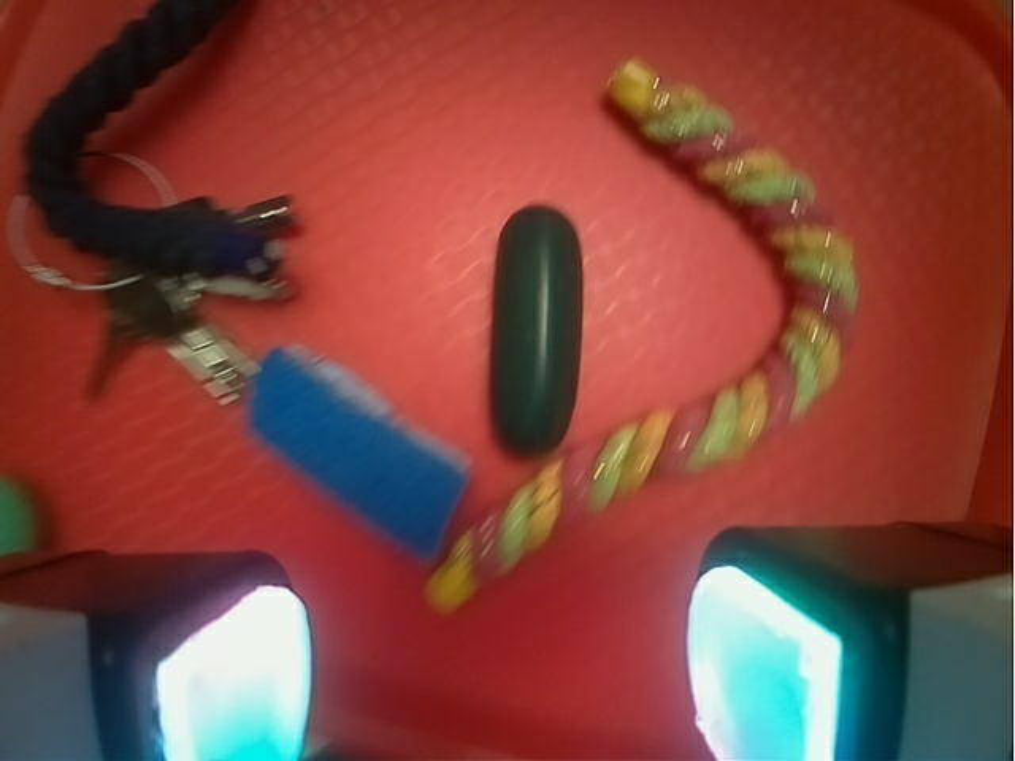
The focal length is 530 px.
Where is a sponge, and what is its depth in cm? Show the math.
Position in the image: (314, 413)
Edges: (259, 373), (449, 515)
Size in pixels = sqrt((449 - 259)**2 + (515 - 373)**2) = 237 px
Actual size ~ 7.5 cm
Distance = focal length * actual size / size in pixels = 530 * 7.5 / 237 = 16.8 cm
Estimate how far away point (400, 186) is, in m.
0.17
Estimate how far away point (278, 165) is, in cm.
17.1
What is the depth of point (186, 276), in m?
0.17
